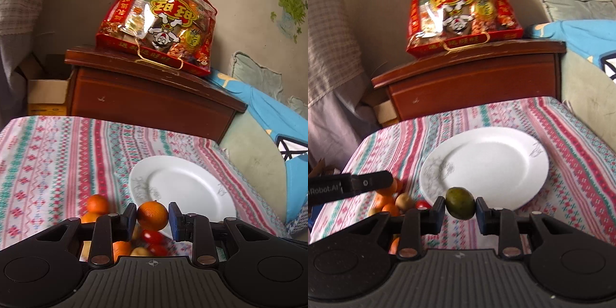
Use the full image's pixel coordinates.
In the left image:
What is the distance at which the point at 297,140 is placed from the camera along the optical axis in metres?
0.326

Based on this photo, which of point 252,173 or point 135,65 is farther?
point 252,173

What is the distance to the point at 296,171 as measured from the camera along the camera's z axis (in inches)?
12.54

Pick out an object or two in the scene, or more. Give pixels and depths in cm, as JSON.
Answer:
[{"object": "pale brown fruit", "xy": [140, 251], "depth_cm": 18.3}, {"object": "brown wooden cabinet", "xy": [153, 100], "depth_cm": 41.2}, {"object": "red snack bag", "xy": [158, 32], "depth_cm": 47.3}, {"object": "white plate", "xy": [192, 183], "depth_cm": 35.2}, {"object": "orange mandarin", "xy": [152, 215], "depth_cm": 13.9}]

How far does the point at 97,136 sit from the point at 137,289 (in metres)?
0.355

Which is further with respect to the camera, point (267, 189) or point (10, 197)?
point (267, 189)

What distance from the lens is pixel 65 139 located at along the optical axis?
328 mm

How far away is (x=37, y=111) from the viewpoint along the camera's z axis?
45.9cm

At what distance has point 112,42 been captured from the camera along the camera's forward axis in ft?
1.595

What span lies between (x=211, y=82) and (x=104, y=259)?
2.302 feet

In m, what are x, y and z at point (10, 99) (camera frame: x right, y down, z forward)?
(-0.395, -0.157, 0.369)

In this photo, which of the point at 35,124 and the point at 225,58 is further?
the point at 225,58

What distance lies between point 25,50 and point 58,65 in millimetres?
263

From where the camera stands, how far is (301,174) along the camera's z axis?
0.306m

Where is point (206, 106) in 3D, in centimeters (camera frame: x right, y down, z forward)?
(14.0, -12.8, 45.8)

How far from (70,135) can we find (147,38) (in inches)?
15.04

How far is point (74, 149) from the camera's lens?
316 millimetres

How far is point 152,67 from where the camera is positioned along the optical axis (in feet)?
1.166
